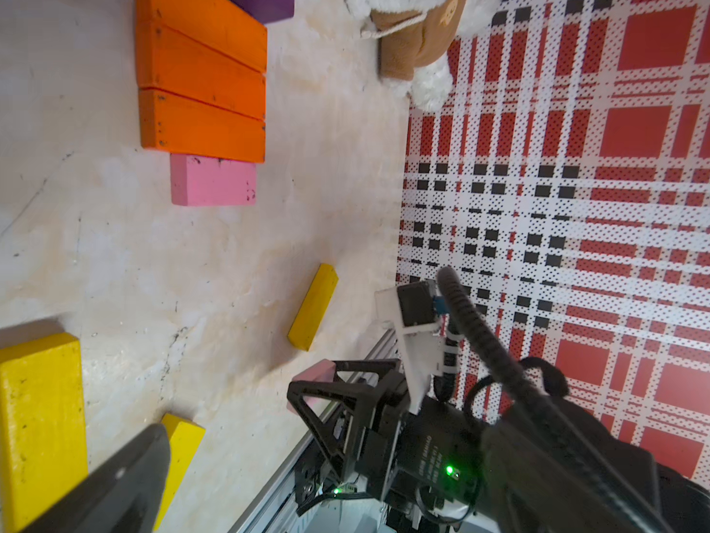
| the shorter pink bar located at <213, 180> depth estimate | 20.2 cm. |
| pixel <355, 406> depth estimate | 24.2 cm. |
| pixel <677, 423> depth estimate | 58.9 cm. |
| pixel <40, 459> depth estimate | 13.7 cm. |
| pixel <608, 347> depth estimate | 60.2 cm. |
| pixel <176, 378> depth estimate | 21.6 cm. |
